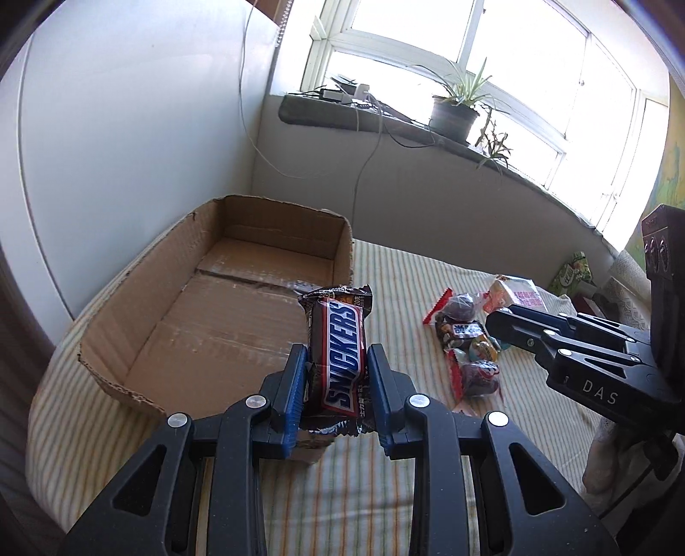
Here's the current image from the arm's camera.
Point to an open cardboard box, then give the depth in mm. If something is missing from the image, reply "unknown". [140, 294], 172 millimetres
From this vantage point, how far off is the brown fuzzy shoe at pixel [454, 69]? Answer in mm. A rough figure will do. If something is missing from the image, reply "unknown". unknown
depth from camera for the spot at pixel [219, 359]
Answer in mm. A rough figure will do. About 193 millimetres
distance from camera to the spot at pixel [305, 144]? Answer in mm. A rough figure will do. About 617 millimetres
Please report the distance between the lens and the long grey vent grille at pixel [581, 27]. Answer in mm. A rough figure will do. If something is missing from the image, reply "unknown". unknown
